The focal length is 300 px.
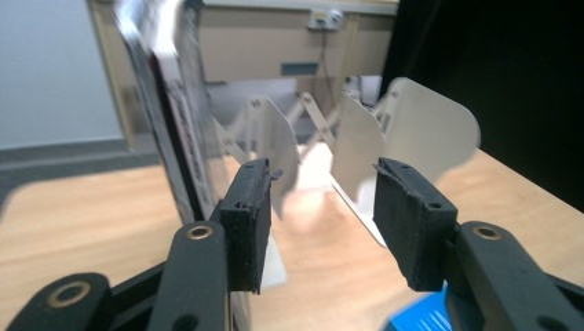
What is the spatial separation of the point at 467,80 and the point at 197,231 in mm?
1699

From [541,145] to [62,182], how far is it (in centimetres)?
147.8

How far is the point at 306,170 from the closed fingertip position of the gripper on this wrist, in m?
0.39

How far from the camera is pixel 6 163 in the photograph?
134.7 cm

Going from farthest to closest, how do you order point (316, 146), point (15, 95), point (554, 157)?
point (15, 95) → point (554, 157) → point (316, 146)

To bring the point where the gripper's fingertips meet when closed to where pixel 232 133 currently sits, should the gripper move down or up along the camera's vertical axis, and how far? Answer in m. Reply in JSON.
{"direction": "up", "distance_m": 0.047}

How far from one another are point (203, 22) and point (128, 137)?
2.199ft

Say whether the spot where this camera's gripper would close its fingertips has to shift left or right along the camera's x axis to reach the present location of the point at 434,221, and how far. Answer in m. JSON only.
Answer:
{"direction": "right", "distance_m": 0.024}

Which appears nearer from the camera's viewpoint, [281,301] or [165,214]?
[281,301]

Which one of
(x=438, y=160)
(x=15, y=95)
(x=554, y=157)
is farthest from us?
(x=15, y=95)

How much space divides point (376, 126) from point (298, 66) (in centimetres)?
136.7

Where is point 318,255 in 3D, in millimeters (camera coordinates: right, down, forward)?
(32, 110, 364)

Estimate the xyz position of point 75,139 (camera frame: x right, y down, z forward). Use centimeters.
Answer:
(-103.5, -12.1, 140.8)

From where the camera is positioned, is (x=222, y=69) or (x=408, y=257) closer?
(x=408, y=257)

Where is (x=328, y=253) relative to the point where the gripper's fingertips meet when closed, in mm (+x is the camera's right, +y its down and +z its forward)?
(34, 101, 256)

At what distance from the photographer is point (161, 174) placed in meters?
0.46

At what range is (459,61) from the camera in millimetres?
1497

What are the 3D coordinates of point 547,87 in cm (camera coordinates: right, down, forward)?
(95.1, -29.1, 110.7)

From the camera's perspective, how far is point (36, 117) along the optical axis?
129.2 cm

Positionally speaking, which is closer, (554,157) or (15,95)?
(554,157)

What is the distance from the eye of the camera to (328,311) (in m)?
0.31

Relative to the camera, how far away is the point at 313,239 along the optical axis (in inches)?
15.15

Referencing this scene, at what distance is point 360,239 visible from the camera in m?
0.39

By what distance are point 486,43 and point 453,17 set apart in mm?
190

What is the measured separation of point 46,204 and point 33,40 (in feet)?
3.72

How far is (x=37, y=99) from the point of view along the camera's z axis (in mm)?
1252

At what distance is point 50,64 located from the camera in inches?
46.98
